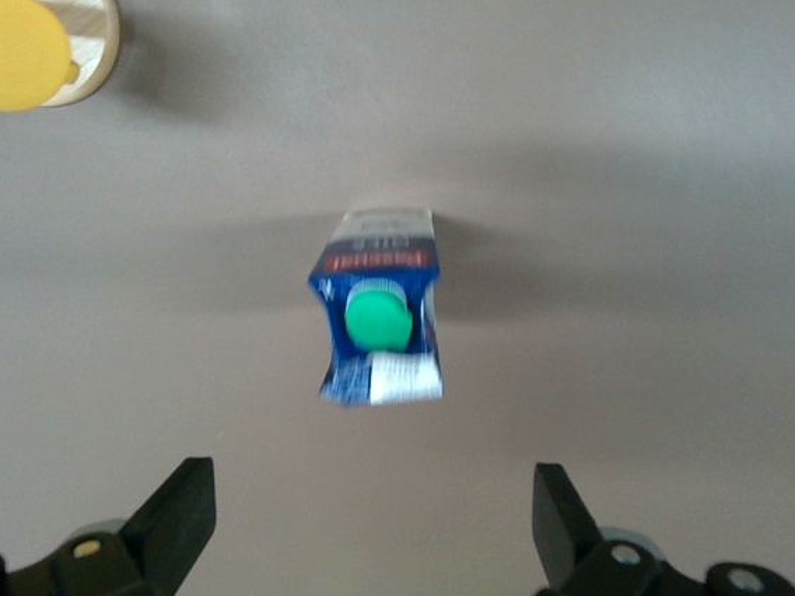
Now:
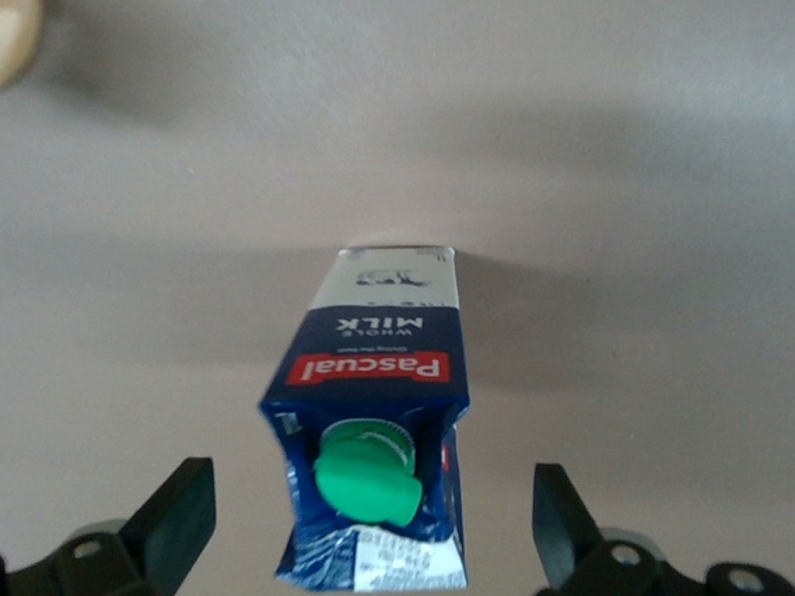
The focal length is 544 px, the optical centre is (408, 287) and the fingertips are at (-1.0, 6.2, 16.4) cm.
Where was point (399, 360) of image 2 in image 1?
[394, 258]
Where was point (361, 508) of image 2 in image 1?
[375, 336]
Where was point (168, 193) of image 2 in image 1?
[212, 175]
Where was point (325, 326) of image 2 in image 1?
[343, 246]
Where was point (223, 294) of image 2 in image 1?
[253, 253]
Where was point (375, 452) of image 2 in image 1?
[383, 301]
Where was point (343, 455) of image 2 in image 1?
[362, 305]
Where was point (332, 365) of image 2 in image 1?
[351, 260]
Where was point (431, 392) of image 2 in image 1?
[416, 269]
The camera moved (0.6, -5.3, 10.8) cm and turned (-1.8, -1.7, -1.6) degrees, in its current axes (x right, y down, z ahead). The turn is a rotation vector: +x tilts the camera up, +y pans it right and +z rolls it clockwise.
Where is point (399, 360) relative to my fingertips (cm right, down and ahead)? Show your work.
Match in image 1: (394, 258)
Lens distortion: small
Without the rotation = (394, 258) rotated by (1.8, 1.7, 1.6) degrees = (411, 241)
Parallax in y = 241 - 360 = -119 px
Pixels from centre = 241 - 287 = -46 px
Depth = (focal length * move down - pixels from centre * move ahead) / parallax = (544 * (-5.3) - (-46) * 10.8) / (-119) = (-2883.2 - (-496.8)) / (-119) = -2386.4 / (-119) = 20.1 cm
Right of the camera = (x - centre x) * depth / focal length = (399 - 408) * 20.1 / 544 = -0.3 cm
Down from the camera = (y - centre y) * depth / focal length = (360 - 287) * 20.1 / 544 = 2.7 cm
Offset = (right, down, depth) - fingertips = (-0.3, 2.7, 20.1) - (-1.0, 6.2, 16.4) = (0.7, -3.5, 3.7) cm
If I closed now, would that point be between the fingertips? no
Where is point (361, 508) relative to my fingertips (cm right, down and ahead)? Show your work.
Match in image 1: (375, 336)
Lens distortion: small
Without the rotation = (375, 336) rotated by (1.8, 1.7, 1.6) degrees = (390, 318)
Parallax in y = 318 - 508 = -190 px
Pixels from centre = 318 - 287 = 31 px
Depth = (focal length * move down - pixels from centre * move ahead) / parallax = (544 * (-5.3) - 31 * 10.8) / (-190) = (-2883.2 - 334.8) / (-190) = -3218 / (-190) = 16.9 cm
Right of the camera = (x - centre x) * depth / focal length = (361 - 408) * 16.9 / 544 = -1.5 cm
Down from the camera = (y - centre y) * depth / focal length = (508 - 287) * 16.9 / 544 = 6.9 cm
Offset = (right, down, depth) - fingertips = (-1.5, 6.9, 16.9) - (-1.0, 6.2, 16.4) = (-0.5, 0.7, 0.5) cm
If I closed now, would that point be between the fingertips? yes
